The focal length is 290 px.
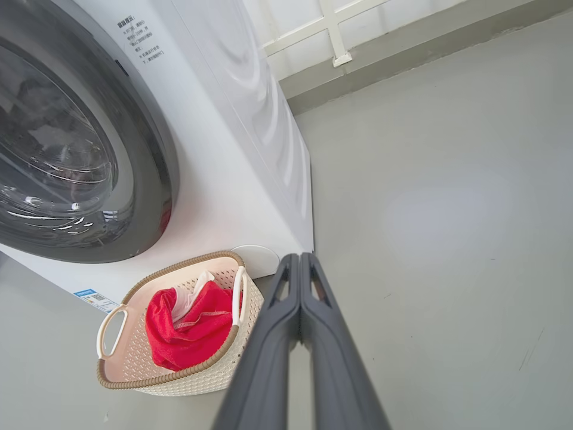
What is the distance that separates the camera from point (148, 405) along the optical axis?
0.593 metres

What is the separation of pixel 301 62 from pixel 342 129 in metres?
0.520

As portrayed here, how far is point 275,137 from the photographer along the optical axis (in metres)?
0.641

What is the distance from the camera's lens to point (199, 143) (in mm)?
439

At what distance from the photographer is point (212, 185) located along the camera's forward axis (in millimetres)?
491

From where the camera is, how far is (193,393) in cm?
51.7

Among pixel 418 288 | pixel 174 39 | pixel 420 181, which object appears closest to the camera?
pixel 174 39

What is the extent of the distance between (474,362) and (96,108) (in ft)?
2.053

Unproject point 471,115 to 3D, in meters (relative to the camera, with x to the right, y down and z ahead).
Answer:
(0.506, -0.272, 0.810)

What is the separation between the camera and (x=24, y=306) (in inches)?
45.31

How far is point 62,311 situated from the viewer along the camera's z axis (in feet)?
3.260

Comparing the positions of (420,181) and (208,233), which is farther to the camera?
(420,181)

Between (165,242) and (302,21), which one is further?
(302,21)

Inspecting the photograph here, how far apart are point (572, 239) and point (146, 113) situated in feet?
2.261

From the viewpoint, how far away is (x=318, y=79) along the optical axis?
1241mm

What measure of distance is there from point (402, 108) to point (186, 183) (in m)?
0.783

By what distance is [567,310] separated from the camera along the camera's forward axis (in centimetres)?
40.9

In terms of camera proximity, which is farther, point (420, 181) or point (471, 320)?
point (420, 181)

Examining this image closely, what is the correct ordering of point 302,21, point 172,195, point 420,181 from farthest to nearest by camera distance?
point 302,21 > point 420,181 > point 172,195

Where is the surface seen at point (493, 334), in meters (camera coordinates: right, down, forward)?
(0.320, 0.183, 0.429)

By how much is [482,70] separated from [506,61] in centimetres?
6.9

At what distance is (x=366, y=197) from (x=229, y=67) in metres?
0.442

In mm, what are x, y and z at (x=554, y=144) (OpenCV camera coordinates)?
(583, -154, 626)
